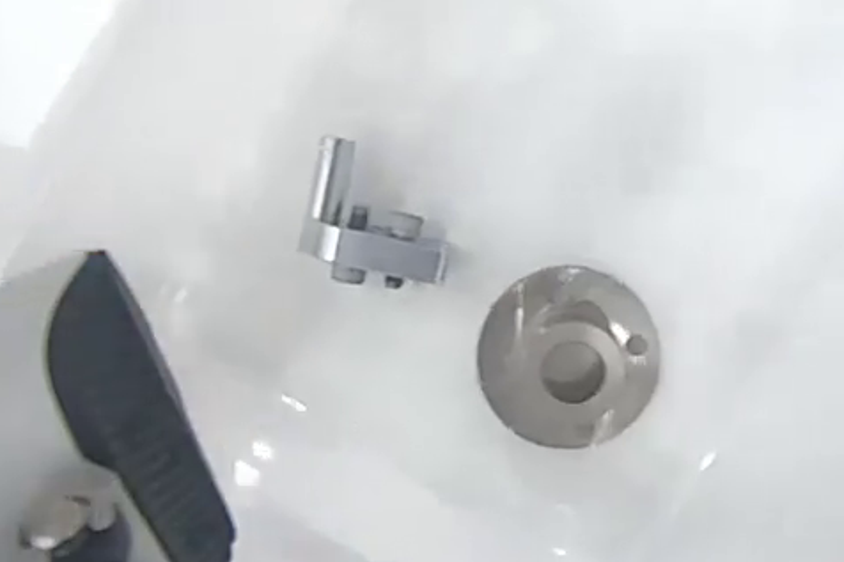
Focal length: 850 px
From the lens, the small metal bracket at (362, 243) is about 0.24 metres away.
For the round metal flange at (568, 348), the width is 0.06 metres.
The round metal flange at (568, 348) sits 0.25 metres from the camera.
